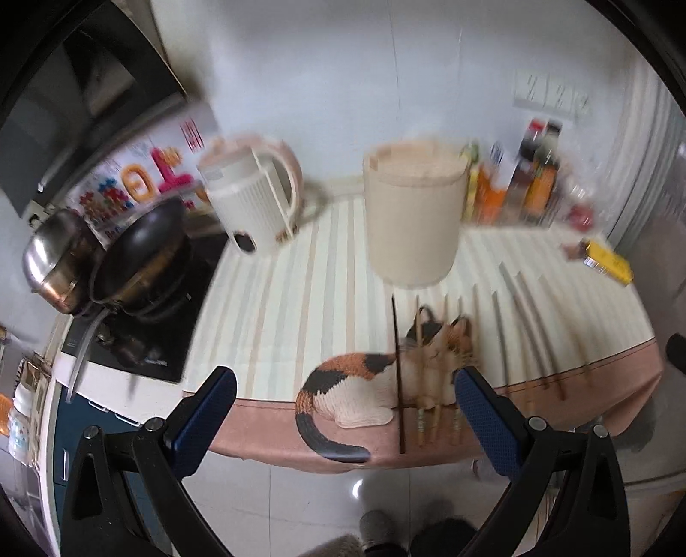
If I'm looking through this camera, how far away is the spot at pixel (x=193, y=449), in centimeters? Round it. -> 7 centimeters.
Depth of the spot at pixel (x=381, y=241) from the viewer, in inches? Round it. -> 15 inches.
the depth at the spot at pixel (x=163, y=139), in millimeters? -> 445 millimeters.
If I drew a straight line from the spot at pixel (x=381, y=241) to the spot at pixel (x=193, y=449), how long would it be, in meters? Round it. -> 0.36 meters.
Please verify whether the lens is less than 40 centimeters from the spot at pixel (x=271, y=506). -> Nope.
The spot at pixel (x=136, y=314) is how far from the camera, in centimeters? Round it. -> 43 centimeters.
